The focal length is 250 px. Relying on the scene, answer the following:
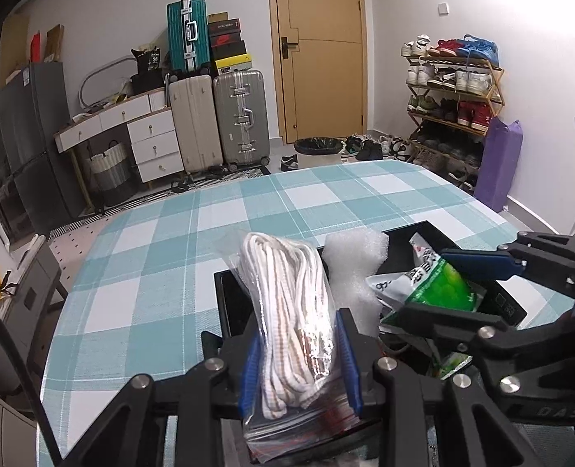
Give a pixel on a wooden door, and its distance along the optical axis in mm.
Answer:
(320,56), 1908 mm

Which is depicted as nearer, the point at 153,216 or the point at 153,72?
the point at 153,216

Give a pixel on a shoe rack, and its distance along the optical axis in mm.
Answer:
(451, 89), 1053 mm

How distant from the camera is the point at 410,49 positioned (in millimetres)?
1220

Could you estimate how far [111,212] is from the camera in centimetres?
155.0

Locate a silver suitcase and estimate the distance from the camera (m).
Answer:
[242,118], 1.612 m

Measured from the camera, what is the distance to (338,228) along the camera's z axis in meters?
0.33

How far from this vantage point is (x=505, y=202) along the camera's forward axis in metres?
1.10

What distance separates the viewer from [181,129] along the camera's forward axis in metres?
1.55

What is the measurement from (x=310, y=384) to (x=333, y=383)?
13 millimetres

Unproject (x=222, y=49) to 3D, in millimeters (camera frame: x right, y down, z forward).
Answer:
(-484, -1326, 1411)

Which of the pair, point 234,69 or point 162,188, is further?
point 162,188

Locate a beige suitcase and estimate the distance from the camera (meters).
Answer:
(197, 122), 1.555 meters

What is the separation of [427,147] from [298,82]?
1.29 meters

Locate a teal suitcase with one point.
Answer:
[186, 35]

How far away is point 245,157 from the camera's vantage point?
1.78 metres

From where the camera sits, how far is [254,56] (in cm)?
177.6

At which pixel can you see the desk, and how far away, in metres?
(172, 241), 0.334 metres

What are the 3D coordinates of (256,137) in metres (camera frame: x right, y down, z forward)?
(-0.227, -0.694, 1.730)

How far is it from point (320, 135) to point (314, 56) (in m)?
0.81

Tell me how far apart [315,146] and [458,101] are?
0.93 metres

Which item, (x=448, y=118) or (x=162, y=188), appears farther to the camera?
(x=162, y=188)

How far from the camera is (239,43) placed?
4.683ft
